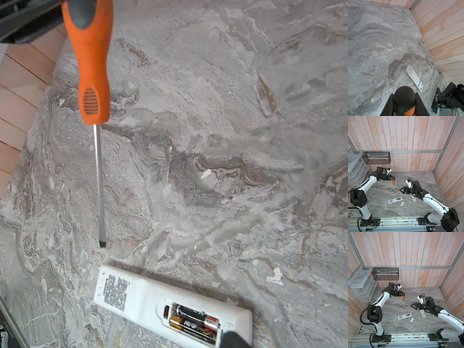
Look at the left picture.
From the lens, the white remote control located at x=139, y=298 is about 29.2 centimeters away.
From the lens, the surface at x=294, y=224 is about 27.2 centimeters away.
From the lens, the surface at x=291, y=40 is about 33.5 centimeters away.
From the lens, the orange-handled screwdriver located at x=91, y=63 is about 16.8 centimeters away.
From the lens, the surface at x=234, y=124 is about 33.4 centimeters away.
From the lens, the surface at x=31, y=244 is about 45.7 centimeters away.
